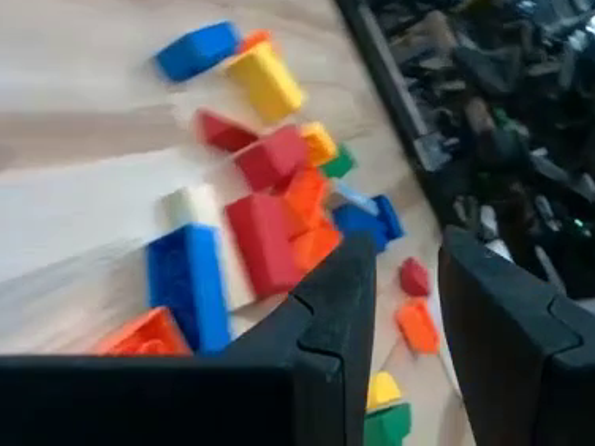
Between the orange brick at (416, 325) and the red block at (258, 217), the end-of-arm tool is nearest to the red block.
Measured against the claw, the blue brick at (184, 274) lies left.
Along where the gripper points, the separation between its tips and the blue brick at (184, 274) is 4.7 inches.
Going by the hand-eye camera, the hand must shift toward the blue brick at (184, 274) down.
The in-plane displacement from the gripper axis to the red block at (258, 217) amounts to 2.8 inches left and 3.3 inches down.
